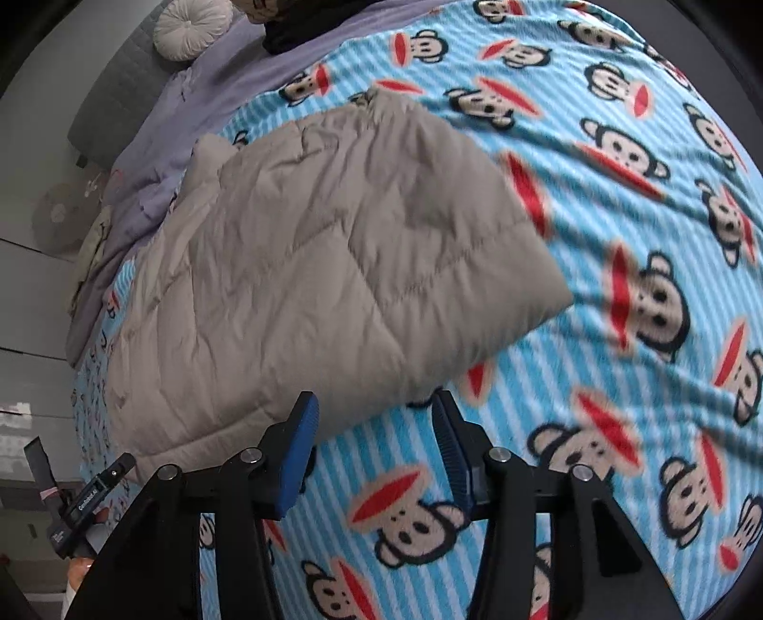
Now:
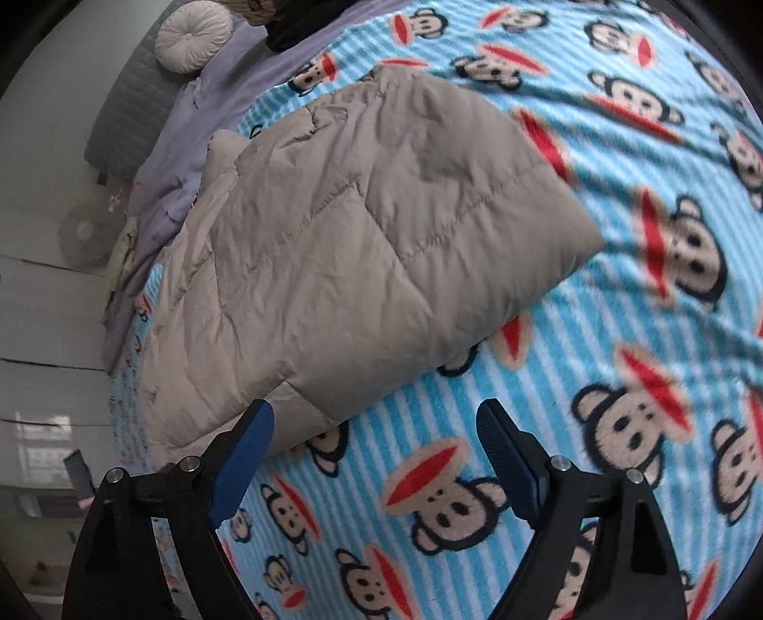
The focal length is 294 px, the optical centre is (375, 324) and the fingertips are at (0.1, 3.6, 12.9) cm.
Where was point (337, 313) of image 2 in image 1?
[315, 351]
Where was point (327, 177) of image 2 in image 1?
[313, 210]
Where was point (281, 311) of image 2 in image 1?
[260, 342]
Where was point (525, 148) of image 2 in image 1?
[509, 204]
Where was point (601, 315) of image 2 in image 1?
[562, 361]
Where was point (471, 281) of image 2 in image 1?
[444, 333]
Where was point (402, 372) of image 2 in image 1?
[373, 408]
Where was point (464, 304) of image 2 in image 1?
[435, 352]
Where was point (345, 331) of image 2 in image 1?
[322, 368]
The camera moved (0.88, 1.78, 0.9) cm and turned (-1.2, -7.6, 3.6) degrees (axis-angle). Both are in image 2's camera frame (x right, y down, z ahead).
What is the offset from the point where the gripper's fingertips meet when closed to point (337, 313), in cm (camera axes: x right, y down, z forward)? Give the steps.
Match in image 1: (315, 351)
Lens distortion: small
With the camera's turn undone = (315, 351) rotated by (1.2, 7.6, -3.6) degrees = (356, 347)
Shift in y = 347 − 313 = 34 px
Pixels from centre = 347 − 324 = 23 px
Depth = (focal length × move down − pixels from centre × move ahead) ÷ shift = (294 × 1.78 − 23 × 0.9) ÷ 34 = (523.32 − 20.7) ÷ 34 = 502.62 ÷ 34 = 14.8 cm
Right of the camera = (x − centre x) × depth ÷ focal length = (337 − 375) × 14.8 ÷ 294 = -1.9 cm
Down from the camera = (y − centre y) × depth ÷ focal length = (313 − 324) × 14.8 ÷ 294 = -0.6 cm
Offset = (right, down, depth) − fingertips = (-1.9, -0.6, 14.8) − (0.1, 3.6, 12.9) = (-2.0, -4.2, 1.9) cm
Is that point where the fingertips would close? no
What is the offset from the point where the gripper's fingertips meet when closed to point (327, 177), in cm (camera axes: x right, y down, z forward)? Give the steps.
Match in image 1: (313, 210)
Lens distortion: too large to triangulate
Depth by eye ≈ 16.1 cm
Right of the camera ≈ -2.9 cm
Down from the camera ≈ -8.9 cm
Offset = (right, down, depth) − fingertips = (-2.9, -8.9, 16.1) − (0.1, 3.6, 12.9) = (-3.0, -12.5, 3.2) cm
Is that point where the fingertips would close? no
